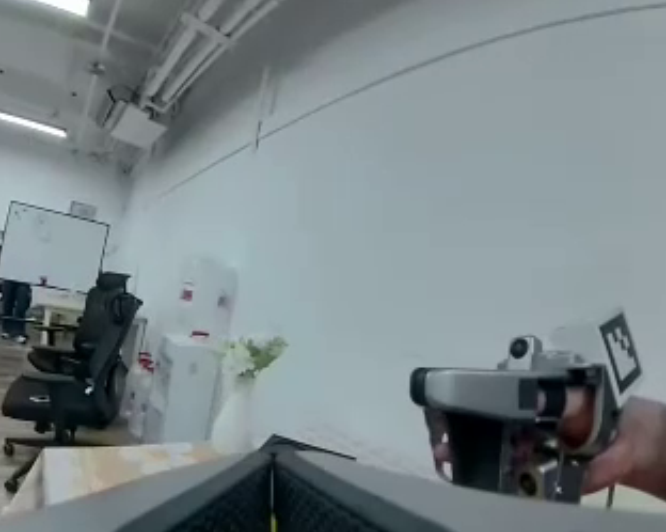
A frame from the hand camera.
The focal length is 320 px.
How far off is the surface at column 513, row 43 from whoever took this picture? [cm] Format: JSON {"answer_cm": 99.4}
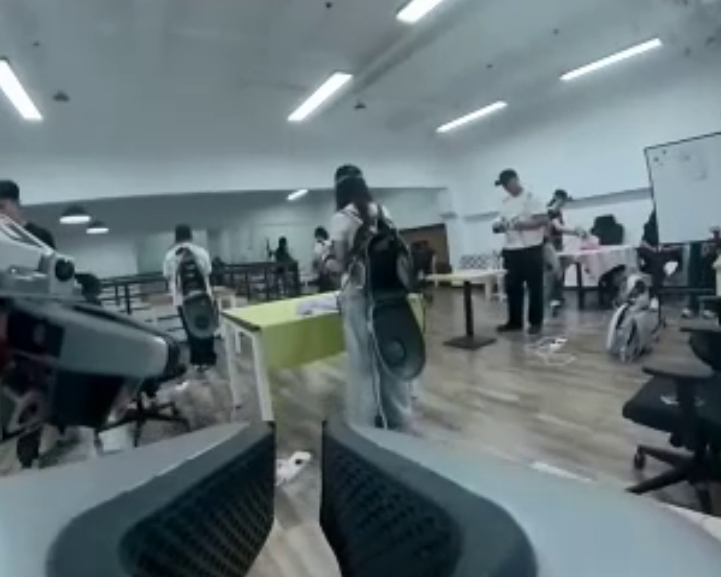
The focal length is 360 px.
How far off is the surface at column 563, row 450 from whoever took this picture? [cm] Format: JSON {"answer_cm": 176.4}
